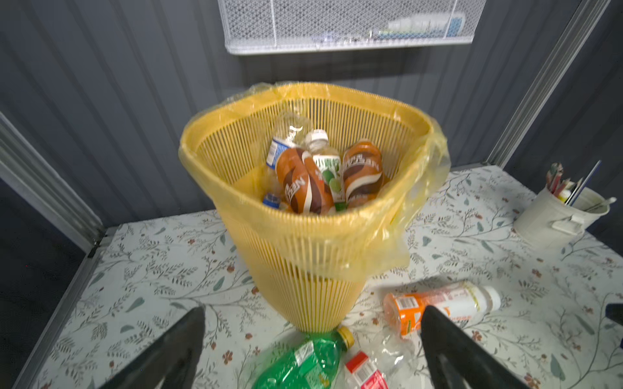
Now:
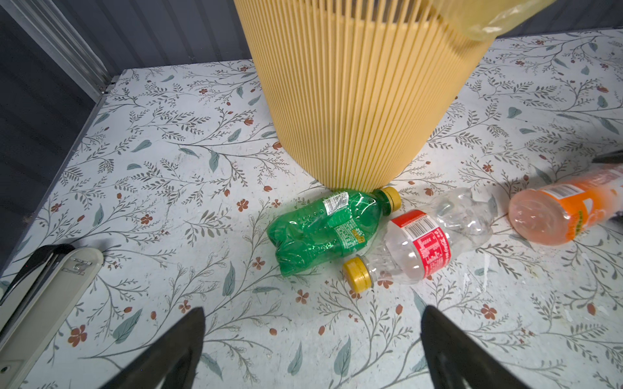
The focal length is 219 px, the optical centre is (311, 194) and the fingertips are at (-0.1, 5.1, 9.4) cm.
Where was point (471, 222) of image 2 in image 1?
[404, 353]
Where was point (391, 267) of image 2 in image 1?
out of view
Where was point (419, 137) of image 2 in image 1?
[360, 279]
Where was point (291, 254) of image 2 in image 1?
out of view
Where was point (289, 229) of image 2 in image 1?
[269, 386]
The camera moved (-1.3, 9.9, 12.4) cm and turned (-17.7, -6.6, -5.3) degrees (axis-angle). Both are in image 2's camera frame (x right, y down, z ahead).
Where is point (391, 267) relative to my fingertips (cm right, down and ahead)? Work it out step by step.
Same point in image 1: out of view, so can't triangulate
Depth by eye ≈ 20.7 cm
Right of the camera ≈ 7.5 cm
Down from the camera ≈ 6.5 cm
Offset = (right, down, depth) - fingertips = (7.5, 6.5, 20.7) - (-0.1, 5.1, 9.4) = (7.6, 1.4, 11.3) cm
Between the fingers? no
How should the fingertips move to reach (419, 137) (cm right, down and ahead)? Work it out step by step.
Same point in image 1: (360, 279)
Lens distortion: small, but non-square pixels can throw off triangulation
Depth by eye ≈ 23.6 cm
Right of the camera ≈ 11.6 cm
Down from the camera ≈ -5.7 cm
Offset = (right, down, depth) - fingertips = (11.6, -5.7, 23.6) - (-0.1, 5.1, 9.4) = (11.7, -10.8, 14.2) cm
Between the fingers? no
